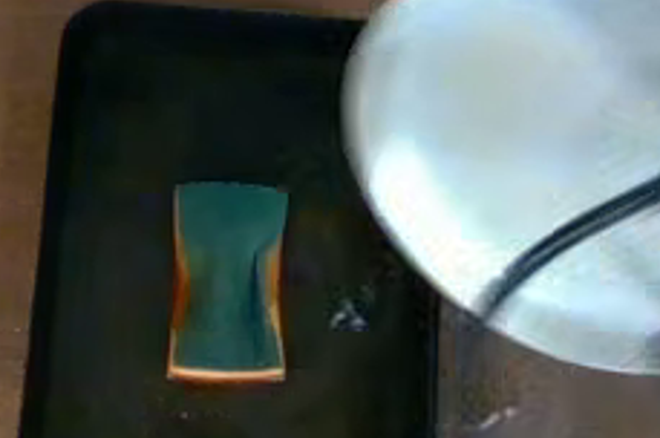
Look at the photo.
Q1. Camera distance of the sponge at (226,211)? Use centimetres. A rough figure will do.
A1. 46 cm.

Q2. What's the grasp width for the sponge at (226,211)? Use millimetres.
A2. 49 mm.

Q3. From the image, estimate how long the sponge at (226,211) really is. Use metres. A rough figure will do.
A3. 0.10 m.

